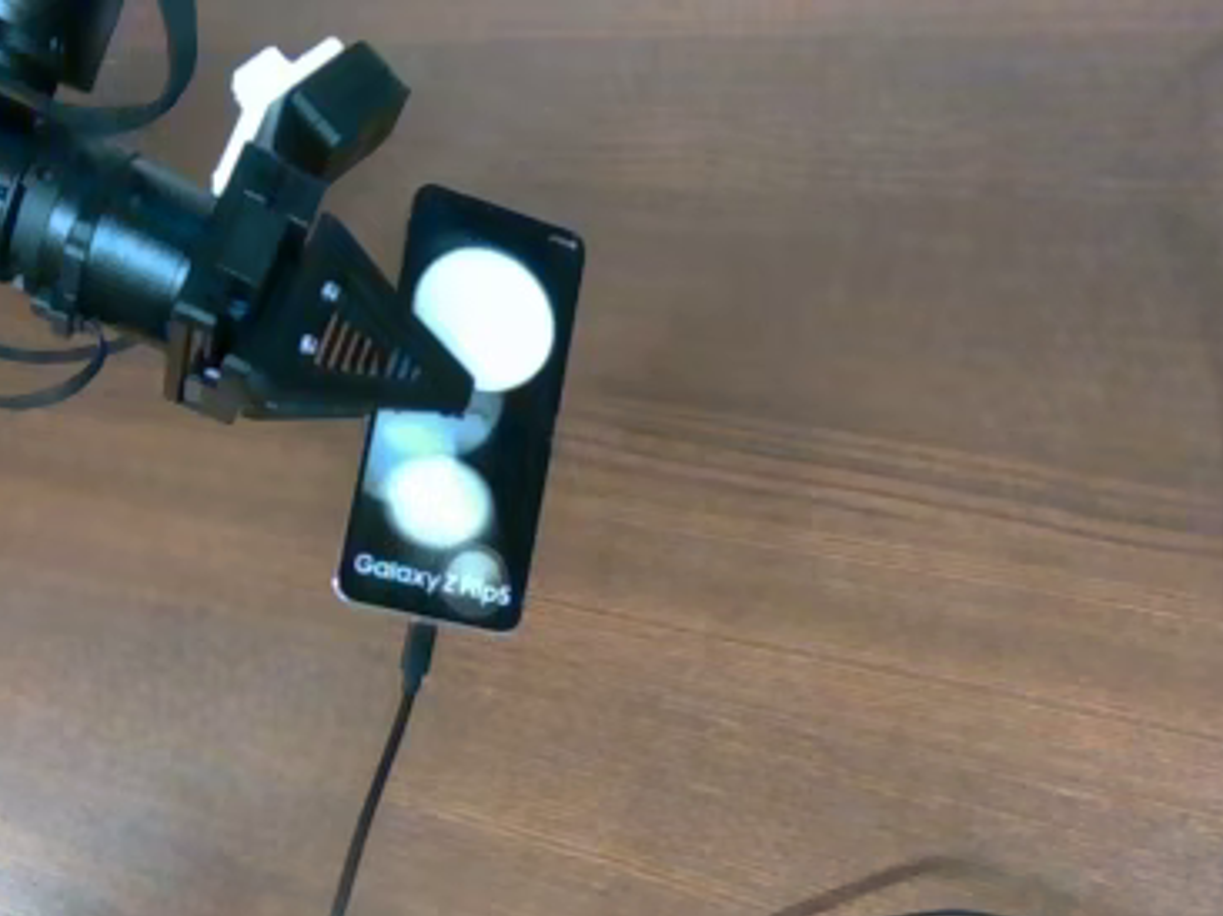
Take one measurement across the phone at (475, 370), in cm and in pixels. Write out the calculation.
Actual size ≈ 15.8 cm
Edge pixels: (425, 615), (509, 212)
Apparent size = sqrt((509 - 425)^2 + (615 - 212)^2) = 412 px
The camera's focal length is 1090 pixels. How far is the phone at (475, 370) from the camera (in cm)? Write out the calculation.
Distance = focal length * actual size / apparent size = 1090 * 15.8 / 412 = 41.8 cm
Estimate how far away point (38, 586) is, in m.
0.575
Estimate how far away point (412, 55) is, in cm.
65.9
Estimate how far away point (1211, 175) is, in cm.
48.1
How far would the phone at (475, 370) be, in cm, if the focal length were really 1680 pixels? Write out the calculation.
Distance = focal length * actual size / apparent size = 1680 * 15.8 / 412 = 64.4 cm
